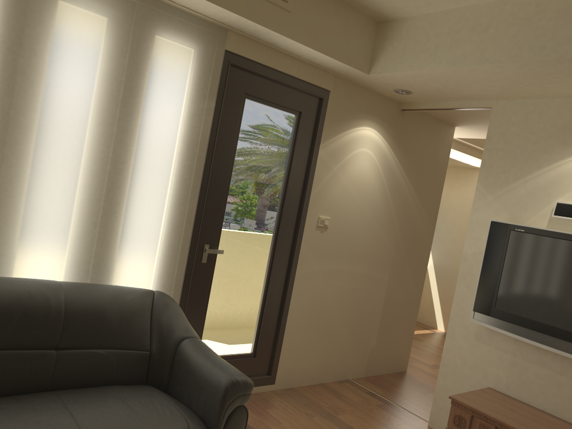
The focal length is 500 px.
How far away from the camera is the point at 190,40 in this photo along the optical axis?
3122 mm

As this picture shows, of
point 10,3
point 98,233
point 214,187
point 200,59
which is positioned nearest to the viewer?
point 10,3

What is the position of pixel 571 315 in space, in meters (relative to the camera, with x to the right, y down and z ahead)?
(1.80, 0.64, 3.13)

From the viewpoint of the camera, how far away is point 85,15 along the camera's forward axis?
2713 mm

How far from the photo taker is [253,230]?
3.75 m

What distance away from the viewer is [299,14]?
3.28m

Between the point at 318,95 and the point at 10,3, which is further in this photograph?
the point at 318,95

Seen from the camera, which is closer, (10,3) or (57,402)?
(57,402)

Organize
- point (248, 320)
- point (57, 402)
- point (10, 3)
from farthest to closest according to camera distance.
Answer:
point (248, 320) → point (10, 3) → point (57, 402)

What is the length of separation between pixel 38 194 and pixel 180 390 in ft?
4.32

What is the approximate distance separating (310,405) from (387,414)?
0.65m

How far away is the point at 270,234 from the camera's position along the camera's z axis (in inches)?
152

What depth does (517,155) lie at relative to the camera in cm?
363

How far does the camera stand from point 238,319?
3.78m

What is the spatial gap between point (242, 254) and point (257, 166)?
67cm

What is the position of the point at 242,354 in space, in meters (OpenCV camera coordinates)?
(-0.34, 1.09, 3.83)

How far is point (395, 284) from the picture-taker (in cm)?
487

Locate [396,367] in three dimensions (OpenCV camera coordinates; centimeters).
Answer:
(114, 157, 509)

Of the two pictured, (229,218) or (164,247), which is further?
(229,218)

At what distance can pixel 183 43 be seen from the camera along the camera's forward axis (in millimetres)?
3094

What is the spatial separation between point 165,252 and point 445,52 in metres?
2.27

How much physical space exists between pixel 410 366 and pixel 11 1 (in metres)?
4.83

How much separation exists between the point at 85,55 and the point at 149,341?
5.35ft
